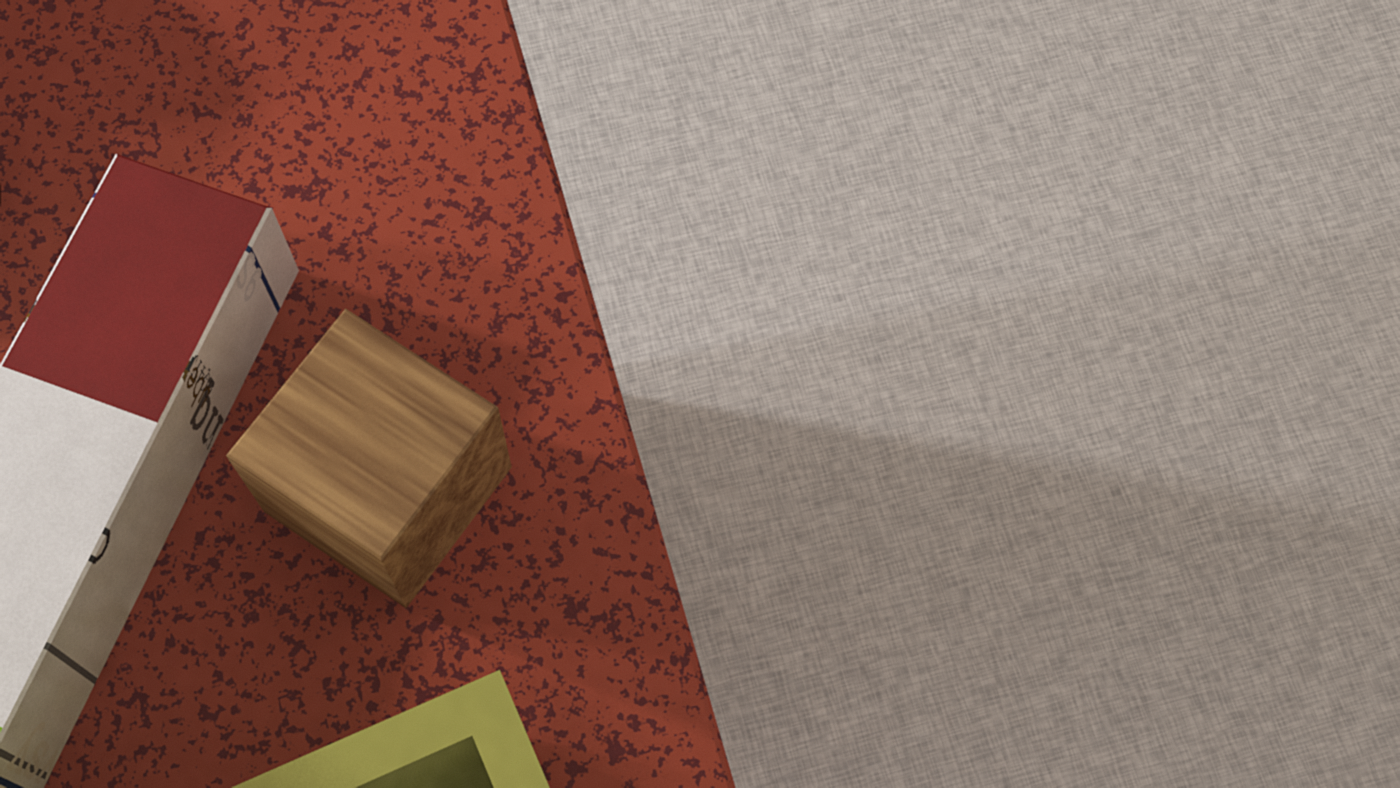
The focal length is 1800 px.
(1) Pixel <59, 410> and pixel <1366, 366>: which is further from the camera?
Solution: pixel <1366, 366>
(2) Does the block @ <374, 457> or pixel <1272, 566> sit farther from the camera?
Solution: pixel <1272, 566>
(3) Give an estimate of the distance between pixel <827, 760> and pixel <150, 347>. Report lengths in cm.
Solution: 96.7 cm
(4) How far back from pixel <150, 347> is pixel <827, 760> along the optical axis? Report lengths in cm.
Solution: 89.8 cm
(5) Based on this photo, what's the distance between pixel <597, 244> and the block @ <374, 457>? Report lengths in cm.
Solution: 106.8 cm
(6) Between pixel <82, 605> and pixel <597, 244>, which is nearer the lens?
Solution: pixel <82, 605>
